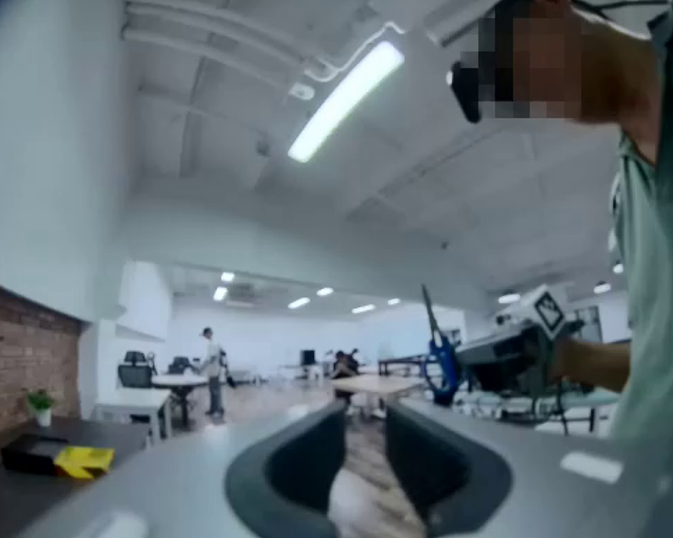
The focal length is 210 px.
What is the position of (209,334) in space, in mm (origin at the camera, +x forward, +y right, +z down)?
(3426, -2316, 1110)

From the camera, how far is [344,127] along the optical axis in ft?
6.841

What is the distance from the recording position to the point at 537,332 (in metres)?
0.188

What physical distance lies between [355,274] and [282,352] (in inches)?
184.22

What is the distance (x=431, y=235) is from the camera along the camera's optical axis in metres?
4.328

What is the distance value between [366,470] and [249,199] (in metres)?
3.349

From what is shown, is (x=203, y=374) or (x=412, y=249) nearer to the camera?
(x=203, y=374)

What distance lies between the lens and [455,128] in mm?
1868

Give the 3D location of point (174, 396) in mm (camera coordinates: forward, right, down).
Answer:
(2794, -2869, 2075)

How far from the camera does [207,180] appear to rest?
235.2 cm

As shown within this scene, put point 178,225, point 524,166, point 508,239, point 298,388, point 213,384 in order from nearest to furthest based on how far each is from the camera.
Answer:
point 178,225, point 524,166, point 213,384, point 508,239, point 298,388

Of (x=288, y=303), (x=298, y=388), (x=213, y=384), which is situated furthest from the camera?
(x=288, y=303)

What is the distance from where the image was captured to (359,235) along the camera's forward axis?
11.751 ft

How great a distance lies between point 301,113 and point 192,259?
5.859 feet

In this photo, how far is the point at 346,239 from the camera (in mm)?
3396

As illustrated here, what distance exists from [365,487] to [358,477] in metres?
0.190

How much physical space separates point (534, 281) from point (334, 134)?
7.602 m

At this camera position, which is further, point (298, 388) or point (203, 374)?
point (298, 388)

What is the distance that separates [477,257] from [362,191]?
4.144 m

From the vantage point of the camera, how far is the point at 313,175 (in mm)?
2777

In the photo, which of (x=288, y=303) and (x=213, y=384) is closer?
(x=213, y=384)

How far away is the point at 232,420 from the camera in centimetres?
288.4

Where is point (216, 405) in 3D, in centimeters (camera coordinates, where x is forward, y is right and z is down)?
(307.2, -222.6, 234.5)
